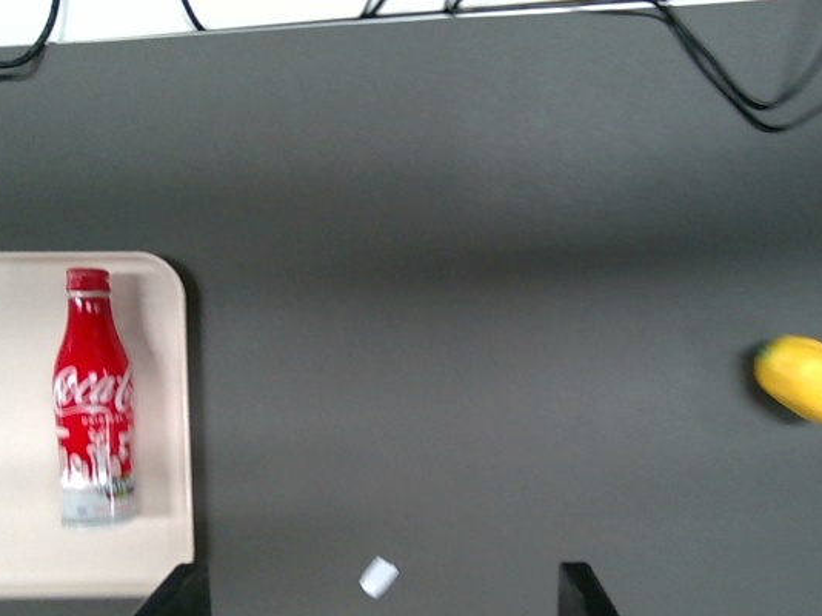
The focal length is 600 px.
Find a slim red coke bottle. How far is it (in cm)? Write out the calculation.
Location: (91, 385)
Opposite edges: (87, 268), (98, 524)
Size in pixels = sqrt((98 - 87)^2 + (524 - 268)^2) = 256 px
Physical size ≈ 18.8 cm
Distance = focal length * physical size / size in pixels = 600 * 18.8 / 256 = 44.1 cm
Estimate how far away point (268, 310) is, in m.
0.466
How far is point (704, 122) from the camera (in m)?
0.468
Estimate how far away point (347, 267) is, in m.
0.465
